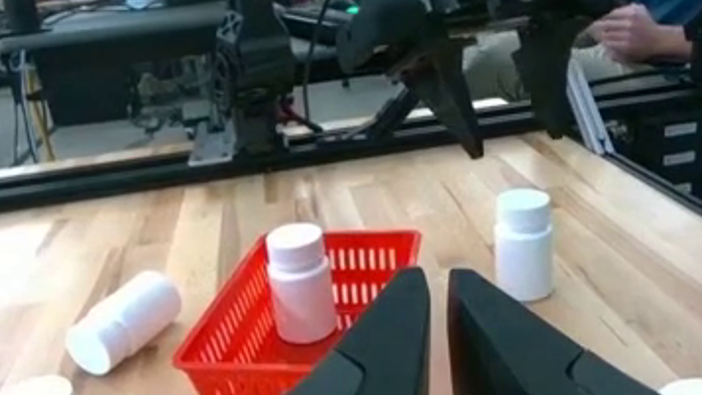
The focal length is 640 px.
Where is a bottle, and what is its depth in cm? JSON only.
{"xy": [305, 317], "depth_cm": 40.0}
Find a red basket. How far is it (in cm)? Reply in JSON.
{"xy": [248, 372], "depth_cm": 32.8}
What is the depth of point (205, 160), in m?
0.753
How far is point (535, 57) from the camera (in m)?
0.401
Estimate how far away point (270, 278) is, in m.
0.403
